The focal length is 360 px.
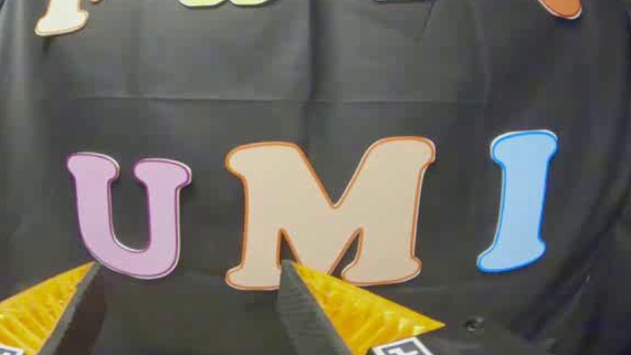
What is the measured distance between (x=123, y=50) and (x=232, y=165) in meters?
0.365

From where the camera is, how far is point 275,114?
62.3 cm

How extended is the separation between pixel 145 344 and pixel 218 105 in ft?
2.055

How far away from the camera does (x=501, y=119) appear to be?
60.8 centimetres

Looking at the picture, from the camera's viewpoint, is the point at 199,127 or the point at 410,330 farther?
the point at 199,127

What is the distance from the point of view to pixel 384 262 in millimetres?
633

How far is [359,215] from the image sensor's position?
2.042ft

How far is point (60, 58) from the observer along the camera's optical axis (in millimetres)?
630

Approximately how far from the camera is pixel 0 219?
2.084 feet

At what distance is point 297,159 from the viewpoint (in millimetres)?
620

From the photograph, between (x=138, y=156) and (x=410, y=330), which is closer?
(x=410, y=330)

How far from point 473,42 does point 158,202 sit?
0.698 m

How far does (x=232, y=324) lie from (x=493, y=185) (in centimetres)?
57.5

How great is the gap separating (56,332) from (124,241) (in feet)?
2.231

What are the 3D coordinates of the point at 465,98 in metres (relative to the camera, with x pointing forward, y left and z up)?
(0.608, -0.282, 0.145)

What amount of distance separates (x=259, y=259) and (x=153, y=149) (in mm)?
313

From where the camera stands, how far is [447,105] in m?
0.610

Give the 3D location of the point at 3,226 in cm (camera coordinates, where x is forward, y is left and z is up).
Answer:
(64.0, 73.2, -17.7)

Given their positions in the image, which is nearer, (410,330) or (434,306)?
(410,330)

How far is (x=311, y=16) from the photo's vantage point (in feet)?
1.985

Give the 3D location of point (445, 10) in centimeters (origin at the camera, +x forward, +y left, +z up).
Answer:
(59.5, -27.4, 33.6)
